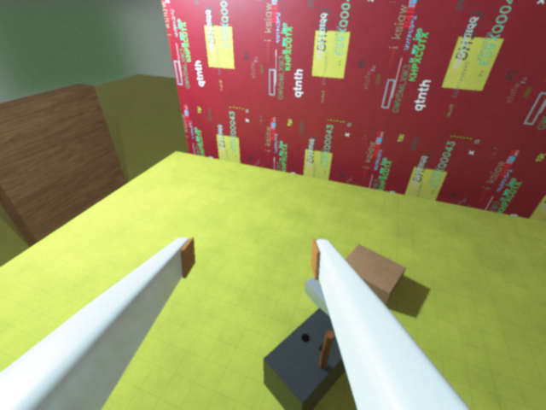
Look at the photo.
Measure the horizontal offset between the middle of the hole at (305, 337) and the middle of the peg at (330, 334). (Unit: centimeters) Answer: 3.1
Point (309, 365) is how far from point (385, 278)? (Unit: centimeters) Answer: 18.0
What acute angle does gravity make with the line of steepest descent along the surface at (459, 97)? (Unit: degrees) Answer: 0
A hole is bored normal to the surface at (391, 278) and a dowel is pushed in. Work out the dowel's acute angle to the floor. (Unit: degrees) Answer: 90
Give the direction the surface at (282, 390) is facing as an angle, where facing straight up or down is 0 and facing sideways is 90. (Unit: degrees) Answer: 90
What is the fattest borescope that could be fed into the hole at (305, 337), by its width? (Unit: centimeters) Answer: 1.0
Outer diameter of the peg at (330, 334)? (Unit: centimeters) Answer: 0.7
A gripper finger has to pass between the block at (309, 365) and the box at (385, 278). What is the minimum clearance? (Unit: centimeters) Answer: 9.7
